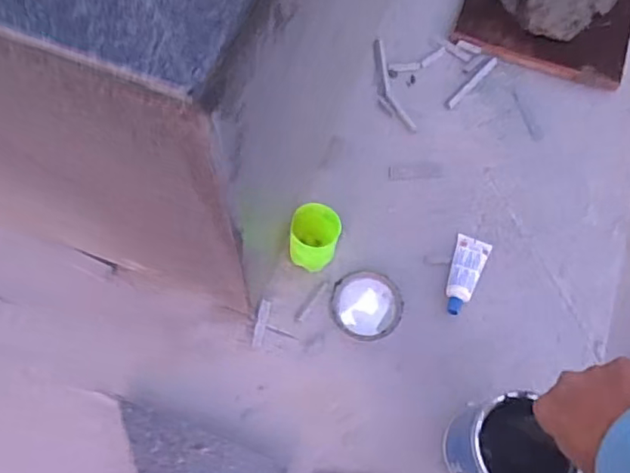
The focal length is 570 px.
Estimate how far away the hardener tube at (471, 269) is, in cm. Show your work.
Edge pixels: (478, 239), (449, 313)
True size: about 10.1 cm
Size in pixels = sqrt((478 - 449)^2 + (313 - 239)^2) = 79 px
Distance from the camera = focal length * true size / size in pixels = 570 * 10.1 / 79 = 72.9 cm
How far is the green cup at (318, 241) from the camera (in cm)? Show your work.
Edge pixels: (315, 202), (315, 272)
True size: about 8.5 cm
Size in pixels = 272 - 202 = 70 px
Distance from the camera = focal length * true size / size in pixels = 570 * 8.5 / 70 = 69.2 cm
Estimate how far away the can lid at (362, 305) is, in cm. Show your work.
Edge pixels: (329, 304), (403, 304)
True size: about 9.2 cm
Size in pixels = 403 - 329 = 74 px
Distance from the camera = focal length * true size / size in pixels = 570 * 9.2 / 74 = 70.9 cm
